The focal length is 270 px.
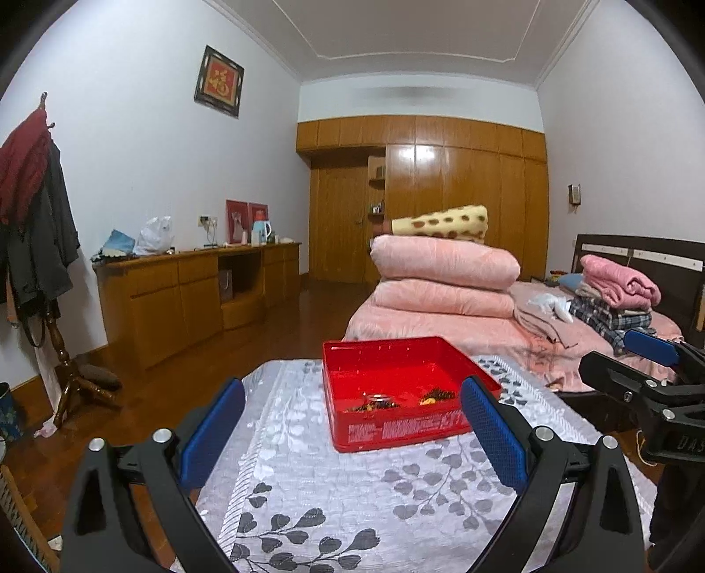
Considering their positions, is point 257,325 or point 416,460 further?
point 257,325

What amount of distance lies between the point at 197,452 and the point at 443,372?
0.532 metres

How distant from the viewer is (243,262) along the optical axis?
7.524ft

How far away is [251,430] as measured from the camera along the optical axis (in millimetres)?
334

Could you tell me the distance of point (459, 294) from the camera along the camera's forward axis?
106.4cm

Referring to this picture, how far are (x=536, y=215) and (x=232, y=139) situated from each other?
375.3 centimetres

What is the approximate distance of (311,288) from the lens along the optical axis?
3568 millimetres

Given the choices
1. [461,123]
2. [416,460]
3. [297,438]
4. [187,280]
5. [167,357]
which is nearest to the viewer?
[416,460]

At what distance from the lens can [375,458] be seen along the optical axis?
0.303 meters

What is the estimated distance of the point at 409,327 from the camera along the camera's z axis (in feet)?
3.206

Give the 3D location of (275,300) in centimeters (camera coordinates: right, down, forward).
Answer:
(-75.6, 0.6, 258.4)

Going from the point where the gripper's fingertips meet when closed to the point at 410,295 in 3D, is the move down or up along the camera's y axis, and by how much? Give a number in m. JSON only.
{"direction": "up", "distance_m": 0.056}

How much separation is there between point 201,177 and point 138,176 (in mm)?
681

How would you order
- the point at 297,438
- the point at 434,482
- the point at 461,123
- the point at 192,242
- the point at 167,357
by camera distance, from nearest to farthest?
the point at 434,482 < the point at 297,438 < the point at 167,357 < the point at 192,242 < the point at 461,123

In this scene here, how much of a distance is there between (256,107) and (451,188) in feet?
8.459

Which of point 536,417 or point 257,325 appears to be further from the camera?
point 257,325

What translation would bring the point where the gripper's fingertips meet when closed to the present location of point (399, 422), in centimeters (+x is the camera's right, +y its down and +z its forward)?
(5.9, 11.8, 18.0)

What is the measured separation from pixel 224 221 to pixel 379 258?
189.0 centimetres

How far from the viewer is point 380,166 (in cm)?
343.6

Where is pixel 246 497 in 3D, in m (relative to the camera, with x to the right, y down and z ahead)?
(-0.114, 0.213, 0.219)

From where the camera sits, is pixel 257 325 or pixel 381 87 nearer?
pixel 257 325

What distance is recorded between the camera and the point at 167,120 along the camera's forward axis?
1.369m

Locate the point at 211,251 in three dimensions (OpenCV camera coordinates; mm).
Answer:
(-964, -336, 1653)

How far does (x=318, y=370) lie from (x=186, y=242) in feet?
6.506

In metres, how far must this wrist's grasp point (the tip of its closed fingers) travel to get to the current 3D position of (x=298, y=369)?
0.427

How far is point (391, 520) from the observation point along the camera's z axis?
20.6cm

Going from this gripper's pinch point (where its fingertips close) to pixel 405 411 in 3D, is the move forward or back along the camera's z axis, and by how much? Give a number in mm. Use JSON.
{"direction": "forward", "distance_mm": 177}
